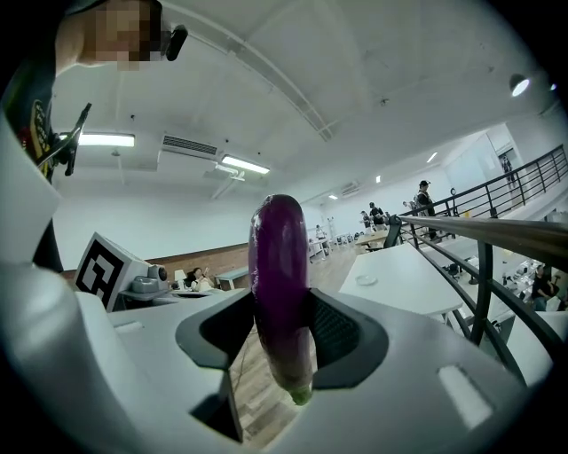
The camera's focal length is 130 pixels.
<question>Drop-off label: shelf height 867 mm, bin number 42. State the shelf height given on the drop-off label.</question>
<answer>867 mm</answer>
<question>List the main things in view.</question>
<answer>An eggplant, gripper jaws, white tables, a black railing, ceiling lights, a black-and-white marker and several people.</answer>
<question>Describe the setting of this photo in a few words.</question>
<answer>A large indoor workspace with white walls.</answer>
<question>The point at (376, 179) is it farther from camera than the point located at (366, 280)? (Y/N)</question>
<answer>Y</answer>
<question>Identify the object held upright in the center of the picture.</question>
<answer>It is a purple eggplant held between the gripper's jaws.</answer>
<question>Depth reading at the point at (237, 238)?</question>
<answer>approx. 12.5 feet</answer>
